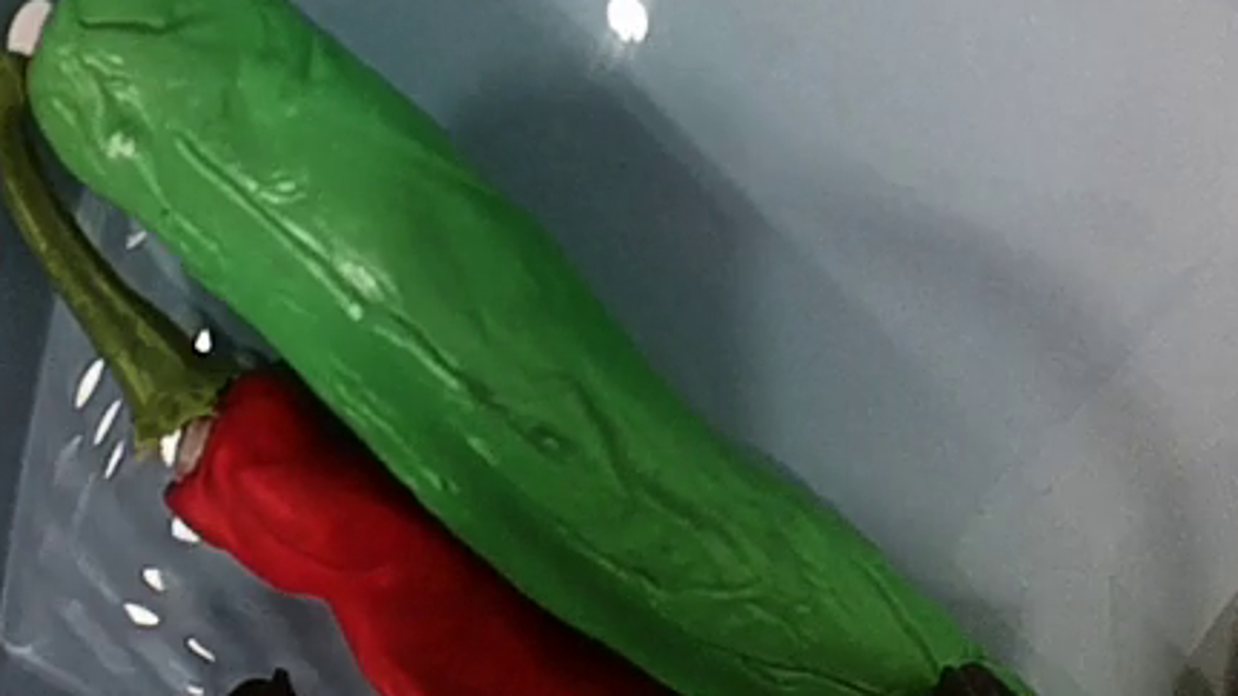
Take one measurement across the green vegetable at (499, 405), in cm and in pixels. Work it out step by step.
Actual size ≈ 2.7 cm
Edge pixels: (417, 493), (598, 302)
Apparent size = √((598 - 417)² + (493 - 302)²) = 263 px
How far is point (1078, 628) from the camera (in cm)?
12.2
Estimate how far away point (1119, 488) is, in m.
0.120
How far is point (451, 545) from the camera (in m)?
0.108
